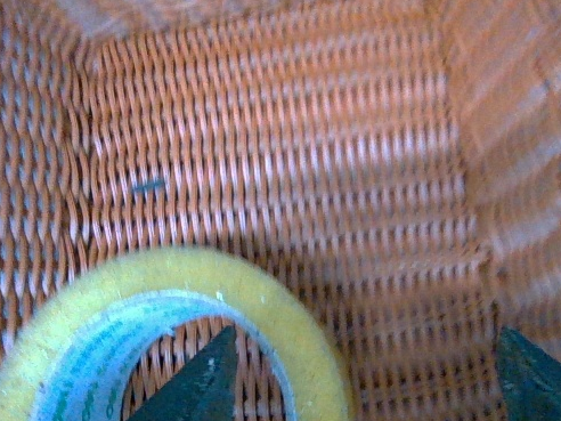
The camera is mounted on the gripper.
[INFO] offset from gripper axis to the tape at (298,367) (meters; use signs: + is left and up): [0.014, -0.023]
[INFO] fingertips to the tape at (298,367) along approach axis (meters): 0.013
